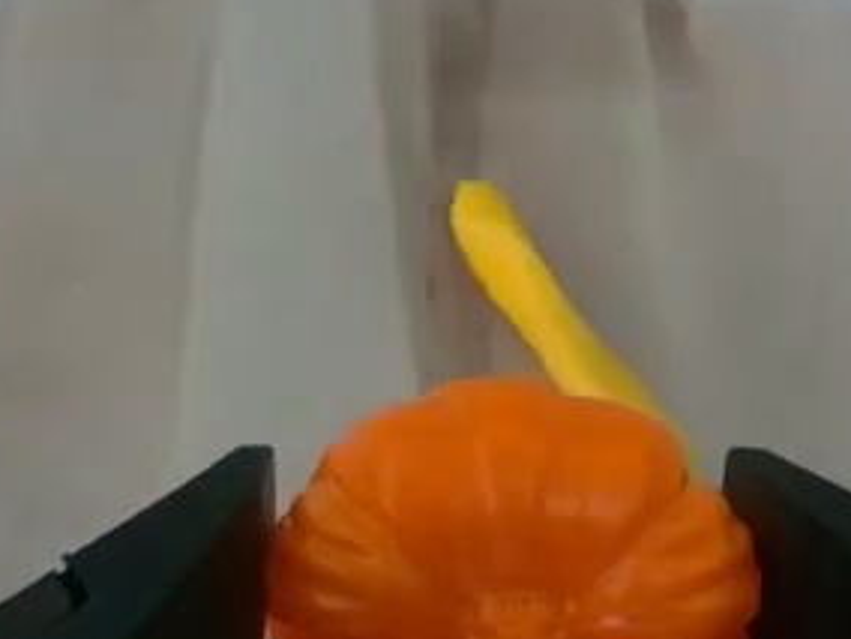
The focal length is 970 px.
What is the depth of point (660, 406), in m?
0.168
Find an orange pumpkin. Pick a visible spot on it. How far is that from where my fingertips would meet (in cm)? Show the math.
Where the fingertips would meet: at (499, 491), depth ≈ 11.0 cm
Orange pumpkin: at (507, 580), depth ≈ 9.0 cm
Ahead = object depth - fingertip depth = 9.0 - 11.0 = -2.0 cm
Right of the fingertips ≈ -0.1 cm
Down from the fingertips ≈ 0.5 cm
Distance = √(ahead² + right² + down²) = √((-2.0)² + (-0.1)² + 0.5²) = 2.1 cm
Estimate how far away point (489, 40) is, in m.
0.197
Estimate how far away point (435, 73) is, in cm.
19.5
